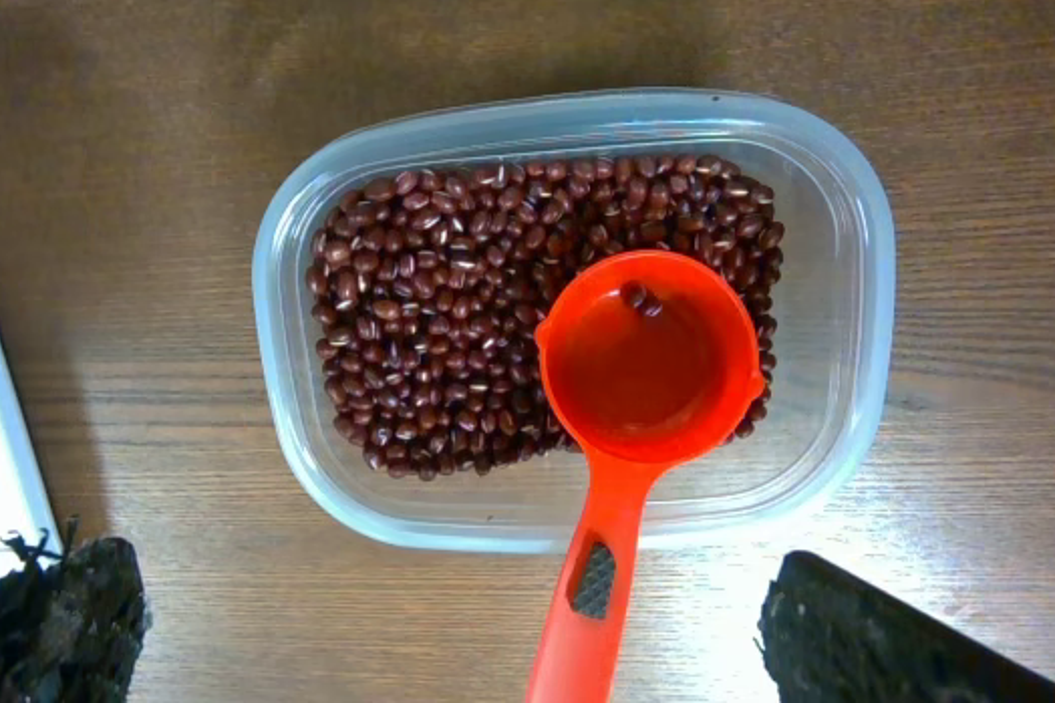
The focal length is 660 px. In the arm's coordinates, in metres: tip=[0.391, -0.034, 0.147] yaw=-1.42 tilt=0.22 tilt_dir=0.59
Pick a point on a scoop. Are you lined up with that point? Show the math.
Scoop: at (651, 377)
Going straight down, the gripper lands at: (499, 376)
Gap right in the image ~ 0.045 m
Gap up in the image ~ 0.000 m
Image right, in the arm's axes = (cos(yaw), sin(yaw)) = (cos(-1.42), sin(-1.42)) = (0.150, -0.989)
Image up, in the arm's axes = (-sin(yaw), cos(yaw)) = (0.989, 0.150)
Move = gap right * image right + gap up * image up = 0.045 * (0.150, -0.989) + 0.000 * (0.989, 0.150) = (0.007, -0.045) m
Goal = tip + move = (0.391, -0.034) + (0.007, -0.045) = (0.398, -0.079) m
Length of the move = sqrt(0.007**2 + (-0.045)**2) = 0.046 m
Lined up (within 0.02 m)? 0.046 >= 0.02, so no
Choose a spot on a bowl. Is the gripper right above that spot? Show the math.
Bowl: at (852, 250)
Going straight down, the gripper lands at: (499, 376)
Gap right in the image ~ 0.087 m
Gap up in the image ~ 0.040 m
Image right, in the arm's axes = (cos(yaw), sin(yaw)) = (cos(-1.42), sin(-1.42)) = (0.150, -0.989)
Image up, in the arm's axes = (-sin(yaw), cos(yaw)) = (0.989, 0.150)
Move = gap right * image right + gap up * image up = 0.087 * (0.150, -0.989) + 0.040 * (0.989, 0.150) = (0.053, -0.080) m
Goal = tip + move = (0.391, -0.034) + (0.053, -0.080) = (0.444, -0.114) m
Length of the move = sqrt(0.053**2 + (-0.080)**2) = 0.096 m
Lined up (within 0.02 m)? 0.096 >= 0.02, so no
